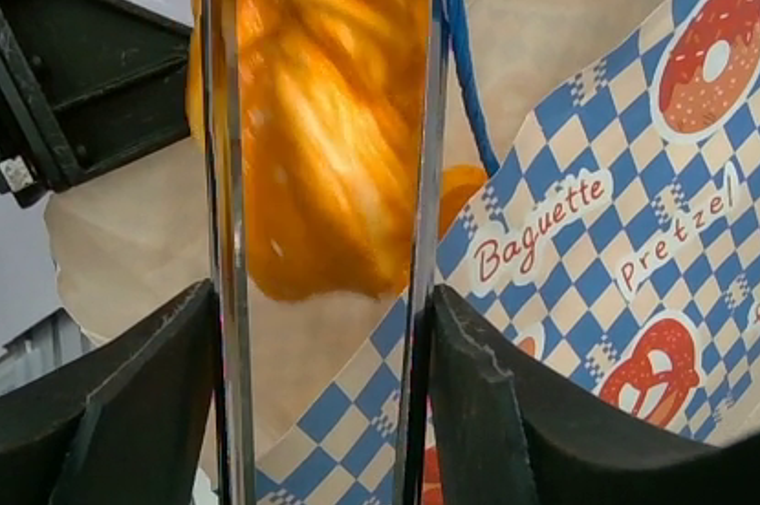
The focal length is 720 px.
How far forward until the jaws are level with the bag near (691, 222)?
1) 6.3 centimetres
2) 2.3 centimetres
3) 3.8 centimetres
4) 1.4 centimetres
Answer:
1) 6.3 centimetres
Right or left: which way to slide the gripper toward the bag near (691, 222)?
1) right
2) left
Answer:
1) right
